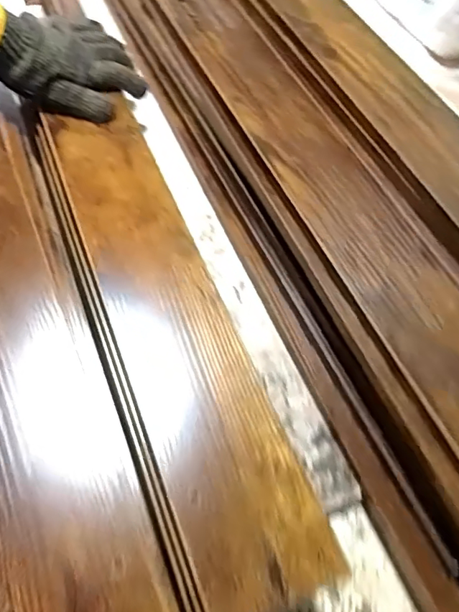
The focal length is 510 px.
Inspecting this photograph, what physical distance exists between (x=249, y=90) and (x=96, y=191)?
0.196 metres

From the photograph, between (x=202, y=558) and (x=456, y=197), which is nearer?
(x=202, y=558)

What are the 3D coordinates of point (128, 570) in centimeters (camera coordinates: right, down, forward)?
(-5.6, 13.7, 27.9)

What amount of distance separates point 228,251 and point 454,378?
0.207 m

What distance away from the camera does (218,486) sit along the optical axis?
1.065 ft

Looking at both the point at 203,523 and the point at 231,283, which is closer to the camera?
the point at 203,523

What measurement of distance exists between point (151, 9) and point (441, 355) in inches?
19.08

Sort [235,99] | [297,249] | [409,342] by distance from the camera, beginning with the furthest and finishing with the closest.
[235,99] → [297,249] → [409,342]

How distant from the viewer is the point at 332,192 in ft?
1.436

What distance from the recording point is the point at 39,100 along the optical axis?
428 mm

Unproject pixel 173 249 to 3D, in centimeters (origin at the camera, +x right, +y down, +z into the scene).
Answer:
(-4.8, -4.7, 39.9)

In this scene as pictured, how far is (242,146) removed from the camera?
469 millimetres

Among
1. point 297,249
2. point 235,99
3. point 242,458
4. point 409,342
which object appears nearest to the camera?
point 242,458

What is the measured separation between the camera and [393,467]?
0.399 m

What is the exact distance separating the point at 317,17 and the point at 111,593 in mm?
546

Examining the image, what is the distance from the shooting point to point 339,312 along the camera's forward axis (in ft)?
1.346

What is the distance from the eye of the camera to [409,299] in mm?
402

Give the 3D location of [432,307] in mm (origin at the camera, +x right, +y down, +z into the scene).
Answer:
(141, -4, 402)

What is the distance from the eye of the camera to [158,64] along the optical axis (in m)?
0.562

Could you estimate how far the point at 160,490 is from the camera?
0.313m

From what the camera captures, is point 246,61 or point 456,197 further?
point 246,61

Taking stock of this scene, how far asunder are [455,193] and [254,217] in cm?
16.1

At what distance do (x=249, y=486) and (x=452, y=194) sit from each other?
0.922 feet
